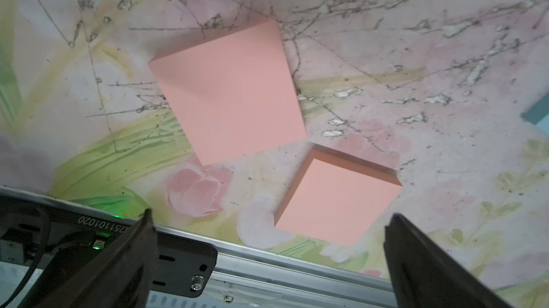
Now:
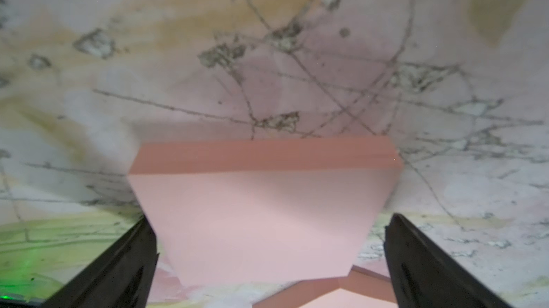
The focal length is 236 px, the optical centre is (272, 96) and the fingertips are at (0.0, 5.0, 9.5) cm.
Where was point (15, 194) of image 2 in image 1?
[106, 110]
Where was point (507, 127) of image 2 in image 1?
out of view
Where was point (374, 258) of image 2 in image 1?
[339, 136]
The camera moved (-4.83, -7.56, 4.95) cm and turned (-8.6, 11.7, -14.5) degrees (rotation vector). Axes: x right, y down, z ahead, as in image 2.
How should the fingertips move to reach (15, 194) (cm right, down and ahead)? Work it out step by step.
Match in image 1: (106, 110)
Lens distortion: small
With the camera's turn undone = (106, 110) rotated by (8.6, -11.7, 14.5) degrees = (24, 16)
Parallax in y = 16 - 194 = -178 px
Pixels from centre = 16 - 96 = -80 px
Depth = (focal length * move down - pixels from centre * move ahead) / parallax = (236 * (-7.56) - (-80) * 4.95) / (-178) = (-1784.16 - (-396)) / (-178) = -1388.16 / (-178) = 7.8 cm
Right of the camera ≈ -8.6 cm
Down from the camera ≈ 3.0 cm
Offset = (right, down, depth) - fingertips = (-8.6, 3.0, 7.8) - (0.0, 5.0, 9.5) = (-8.6, -2.0, -1.7) cm
Between the fingers? no
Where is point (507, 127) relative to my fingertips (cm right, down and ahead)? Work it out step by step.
Match in image 1: out of view, so can't triangulate
Depth ≈ 7.7 cm
Right of the camera = (x - centre x) * depth / focal length = (507 - 272) * 7.7 / 236 = 7.7 cm
Down from the camera = (y - centre y) * depth / focal length = (127 - 96) * 7.7 / 236 = 1.0 cm
Offset = (right, down, depth) - fingertips = (7.7, 1.0, 7.7) - (0.0, 5.0, 9.5) = (7.7, -4.0, -1.8) cm
Between the fingers? no
